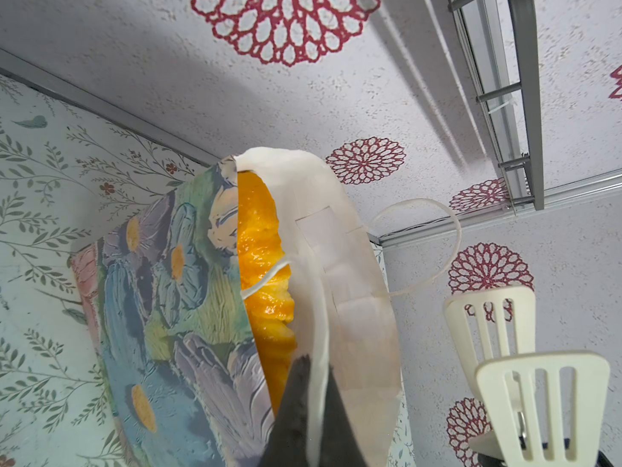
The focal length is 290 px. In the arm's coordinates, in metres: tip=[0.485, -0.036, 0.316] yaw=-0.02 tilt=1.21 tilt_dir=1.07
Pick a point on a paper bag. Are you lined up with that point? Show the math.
Paper bag: at (172, 311)
Where the gripper would land, going straight down: (56, 379)
Error right in the picture ≈ 0.001 m
Error up in the picture ≈ 0.033 m
Picture right, in the arm's axes = (cos(yaw), sin(yaw)) = (cos(-0.02), sin(-0.02)) = (1.000, -0.020)
Picture up, in the arm's axes = (-sin(yaw), cos(yaw)) = (0.020, 1.000)
Move = error right · picture right + error up · picture up = 0.001 · (1.000, -0.020) + 0.033 · (0.020, 1.000) = (0.002, 0.033) m
Goal = tip + move = (0.485, -0.036) + (0.002, 0.033) = (0.487, -0.003) m
Distance to move = √(0.002² + 0.033²) = 0.033 m
Lined up (within 0.02 m)? 0.033 ≥ 0.02, so no
